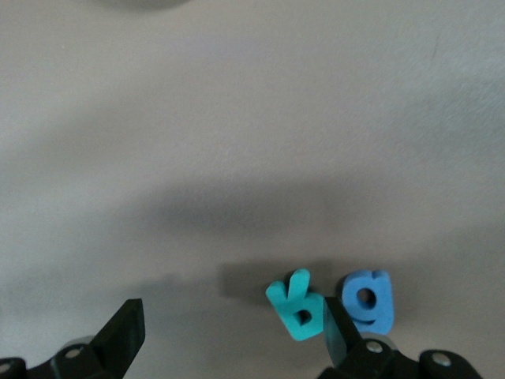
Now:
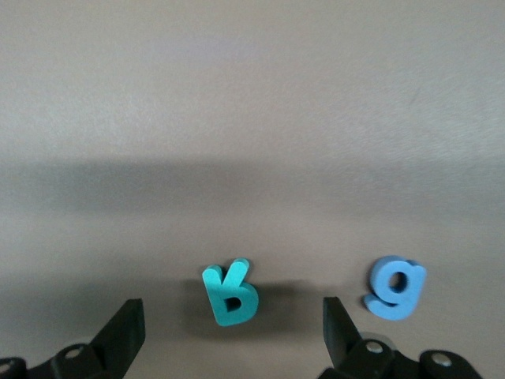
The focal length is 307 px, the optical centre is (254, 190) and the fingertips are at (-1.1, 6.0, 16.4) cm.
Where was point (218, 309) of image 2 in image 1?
[291, 324]
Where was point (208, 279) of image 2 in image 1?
[272, 295]
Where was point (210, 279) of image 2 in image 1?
[274, 296]
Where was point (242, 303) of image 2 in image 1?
[312, 314]
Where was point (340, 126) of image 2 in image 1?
[362, 109]
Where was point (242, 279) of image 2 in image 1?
[306, 289]
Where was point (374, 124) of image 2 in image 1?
[397, 94]
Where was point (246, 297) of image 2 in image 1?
[315, 307]
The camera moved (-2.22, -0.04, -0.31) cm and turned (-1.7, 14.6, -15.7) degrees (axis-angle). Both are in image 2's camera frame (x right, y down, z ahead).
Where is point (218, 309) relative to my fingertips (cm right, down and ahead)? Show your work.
Same point in image 1: (291, 324)
Lens distortion: small
Without the rotation = (291, 324) rotated by (1.7, -14.6, 15.7) degrees = (177, 310)
Disparity in x = 177 - 218 = -41 px
Pixels from centre = 177 - 254 = -77 px
Depth = (focal length * move right - pixels from centre * move ahead) / disparity = (307 * (-2.22) - (-77) * (-0.31)) / (-41) = (-681.54 - 23.87) / (-41) = -705.41 / (-41) = 17.2 cm
Right of the camera = (x - centre x) * depth / focal length = (218 - 254) * 17.2 / 307 = -2.0 cm
Down from the camera = (y - centre y) * depth / focal length = (309 - 190) * 17.2 / 307 = 6.7 cm
From the fingertips = (right, down, depth) - fingertips = (-2.0, 6.7, 17.2) - (-1.1, 6.0, 16.4) = (-0.9, 0.7, 0.8) cm
Would the fingertips close on that exact spot? maybe
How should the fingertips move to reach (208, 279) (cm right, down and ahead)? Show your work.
Same point in image 1: (272, 295)
Lens distortion: small
Without the rotation = (272, 295) rotated by (1.7, -14.6, 15.7) degrees = (165, 278)
Disparity in x = 165 - 208 = -43 px
Pixels from centre = 165 - 254 = -89 px
Depth = (focal length * move right - pixels from centre * move ahead) / disparity = (307 * (-2.22) - (-89) * (-0.31)) / (-43) = (-681.54 - 27.59) / (-43) = -709.13 / (-43) = 16.5 cm
Right of the camera = (x - centre x) * depth / focal length = (208 - 254) * 16.5 / 307 = -2.5 cm
Down from the camera = (y - centre y) * depth / focal length = (279 - 190) * 16.5 / 307 = 4.8 cm
From the fingertips = (right, down, depth) - fingertips = (-2.5, 4.8, 16.5) - (-1.1, 6.0, 16.4) = (-1.4, -1.2, 0.1) cm
Would the fingertips close on that exact spot? maybe
